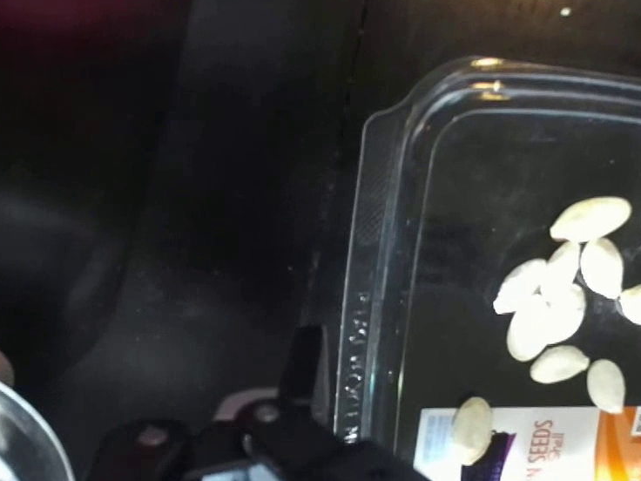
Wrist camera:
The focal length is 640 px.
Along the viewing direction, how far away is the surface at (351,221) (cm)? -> about 18.3cm
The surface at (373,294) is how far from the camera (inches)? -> about 7.4in
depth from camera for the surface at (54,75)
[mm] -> about 163mm
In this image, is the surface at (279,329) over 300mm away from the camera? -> no
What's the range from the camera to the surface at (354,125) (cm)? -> about 17.8cm
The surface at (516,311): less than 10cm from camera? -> no
